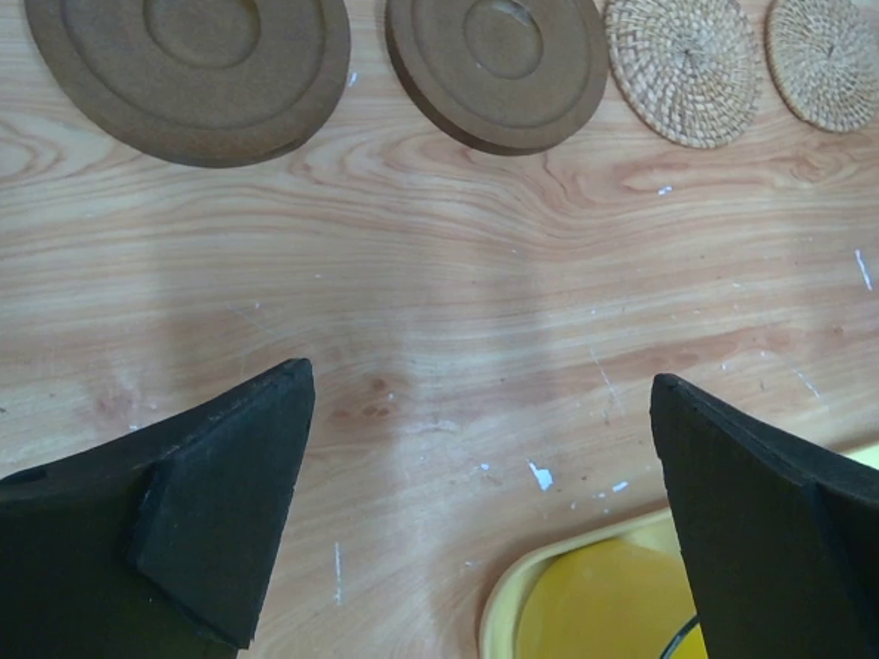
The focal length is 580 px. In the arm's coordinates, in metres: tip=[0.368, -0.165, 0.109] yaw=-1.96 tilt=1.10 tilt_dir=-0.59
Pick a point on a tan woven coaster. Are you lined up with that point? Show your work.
Tan woven coaster: at (823, 52)
Going straight down, the gripper lands at: (395, 392)
Offset right in the image ≈ 0.255 m
Offset up in the image ≈ 0.218 m
Image right, in the arm's axes = (cos(yaw), sin(yaw)) = (cos(-1.96), sin(-1.96)) = (-0.379, -0.925)
Image up, in the arm's axes = (-sin(yaw), cos(yaw)) = (0.925, -0.379)
Move = offset right × image right + offset up × image up = 0.255 × (-0.379, -0.925) + 0.218 × (0.925, -0.379) = (0.105, -0.318) m
Target = tip + move = (0.368, -0.165) + (0.105, -0.318) = (0.473, -0.483) m
Length of the move = √(0.105² + (-0.318)²) = 0.335 m
Lined up (within 0.02 m)? 0.335 ≥ 0.02, so no
